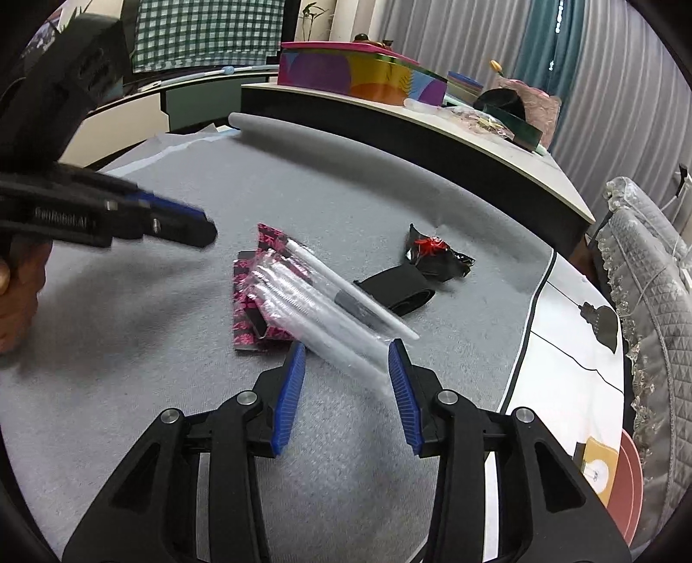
For the crumpled black-and-red wrapper at <437, 256> and the pink-and-black patterned wrapper at <247, 303>, whose distance to the camera is larger? the crumpled black-and-red wrapper
Compute the depth of the colourful box at <359, 74> in camera coordinates. (in inches) A rough figure will do. around 11 in
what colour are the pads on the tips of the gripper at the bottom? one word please blue
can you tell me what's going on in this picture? a black gripper is open over a grey surface with a few wrappers and clear plastic on it, while a hand holds another black tool on the left and there's a shelf with a colourful box behind.
How far apart are the spot at pixel <224, 273> and the crumpled black-and-red wrapper at <437, 256> in real space, point to point, in inches? A rough figure will do. around 7 in
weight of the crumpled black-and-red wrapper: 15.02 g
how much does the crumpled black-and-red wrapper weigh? it weighs 15.02 g.
What's the 3D distance the spot at pixel <483, 317> to the colourful box at <359, 74>, in inches? A rough figure will do. around 14 in
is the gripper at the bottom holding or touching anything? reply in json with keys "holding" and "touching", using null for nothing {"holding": null, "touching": null}
